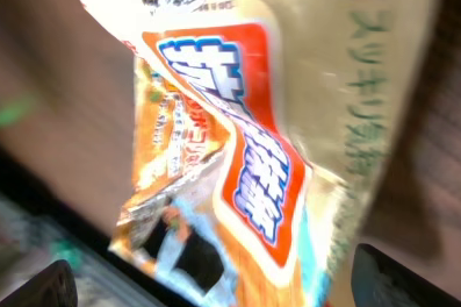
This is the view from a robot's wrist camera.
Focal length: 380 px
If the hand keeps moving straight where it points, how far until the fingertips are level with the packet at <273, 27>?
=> The packet at <273, 27>: 1.0 in.
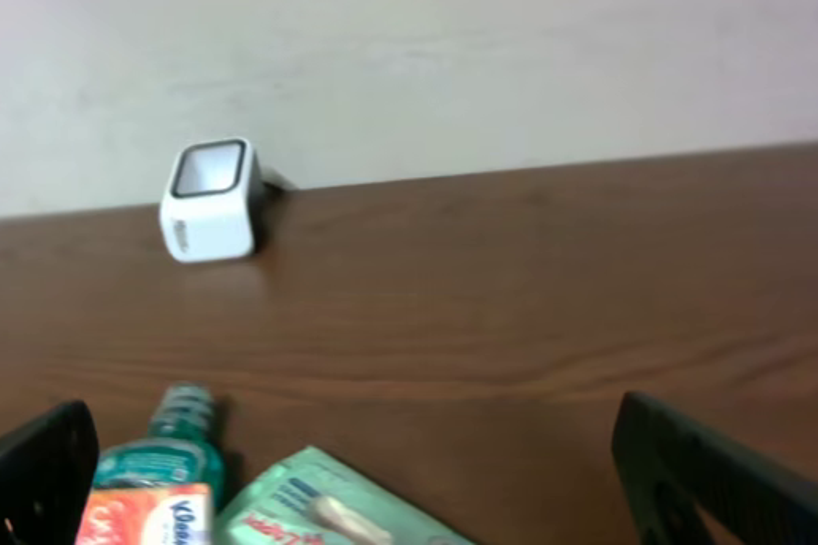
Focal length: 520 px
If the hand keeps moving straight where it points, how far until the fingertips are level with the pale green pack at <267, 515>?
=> The pale green pack at <267, 515>: 3.4 in.
